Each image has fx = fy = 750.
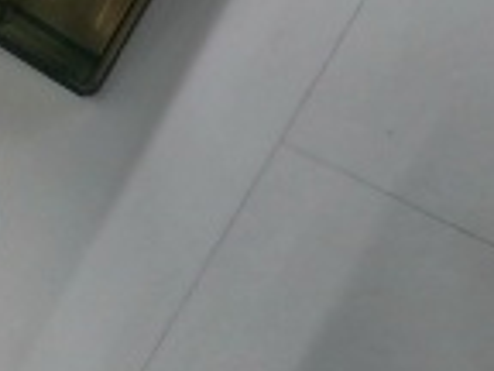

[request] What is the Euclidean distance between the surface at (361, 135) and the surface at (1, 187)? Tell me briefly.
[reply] My estimate is 10.5 centimeters.
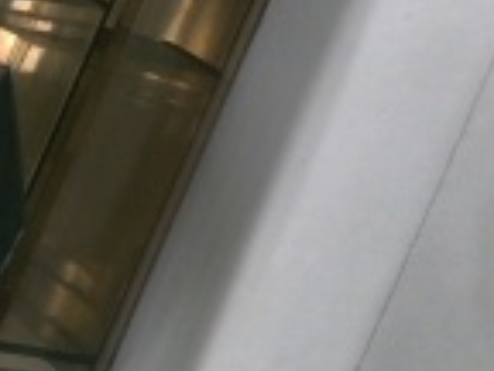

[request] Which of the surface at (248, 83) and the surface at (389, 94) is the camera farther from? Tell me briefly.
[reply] Probably the surface at (248, 83).
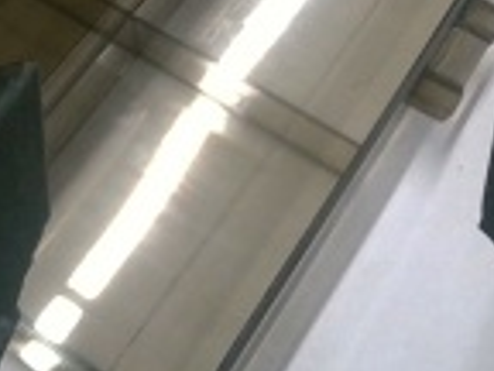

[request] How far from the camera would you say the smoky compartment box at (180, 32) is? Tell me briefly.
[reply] Maybe 20.1 centimeters.
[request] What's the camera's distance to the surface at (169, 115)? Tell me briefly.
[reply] 19.1 centimeters, roughly.
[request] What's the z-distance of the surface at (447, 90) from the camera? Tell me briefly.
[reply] It's 17.4 centimeters away.
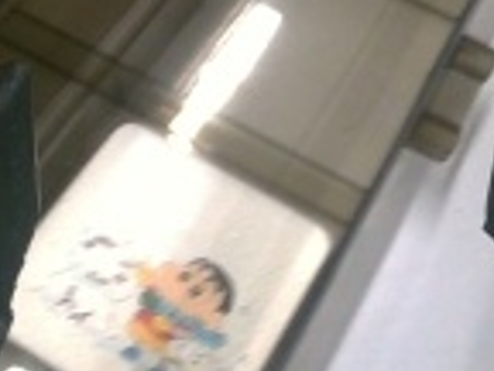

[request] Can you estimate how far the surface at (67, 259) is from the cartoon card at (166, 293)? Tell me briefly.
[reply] Looks like 2.4 centimeters.
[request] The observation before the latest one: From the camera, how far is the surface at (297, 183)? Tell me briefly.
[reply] The camera is 18.4 centimeters from the surface at (297, 183).
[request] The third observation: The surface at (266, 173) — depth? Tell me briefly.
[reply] Its depth is about 18.5 centimeters.
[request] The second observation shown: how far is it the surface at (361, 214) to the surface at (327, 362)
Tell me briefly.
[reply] Around 2.8 centimeters.
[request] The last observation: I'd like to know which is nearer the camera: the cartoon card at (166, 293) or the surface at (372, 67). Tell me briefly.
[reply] The cartoon card at (166, 293) is closer.
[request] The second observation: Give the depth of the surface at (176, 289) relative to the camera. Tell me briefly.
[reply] It's about 16.6 centimeters away.
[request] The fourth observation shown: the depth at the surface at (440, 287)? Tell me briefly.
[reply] I'd estimate 17.1 centimeters.
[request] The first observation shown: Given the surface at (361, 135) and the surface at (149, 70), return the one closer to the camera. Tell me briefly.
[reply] The surface at (361, 135) is nearer.
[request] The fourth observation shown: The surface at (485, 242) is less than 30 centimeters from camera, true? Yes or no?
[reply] Yes
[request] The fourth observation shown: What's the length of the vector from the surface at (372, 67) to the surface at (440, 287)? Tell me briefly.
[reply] Approximately 6.2 centimeters.
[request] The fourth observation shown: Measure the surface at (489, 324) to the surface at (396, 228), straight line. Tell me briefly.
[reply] Close to 3.0 centimeters.
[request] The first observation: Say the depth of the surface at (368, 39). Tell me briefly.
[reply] Its depth is about 15.2 centimeters.
